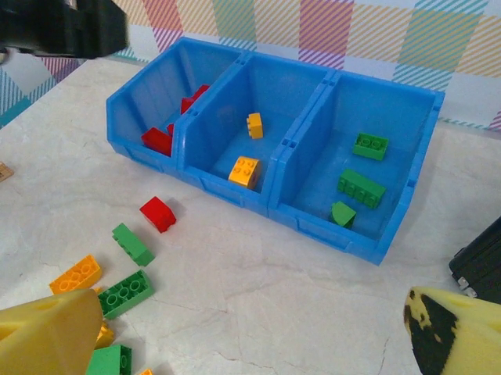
the blue bin at x=397, y=112_width	0.149 m
the black case at x=475, y=266 distance from lens	0.324 m
closer one (the green lego at x=127, y=293, the blue bin at x=397, y=112)	The green lego
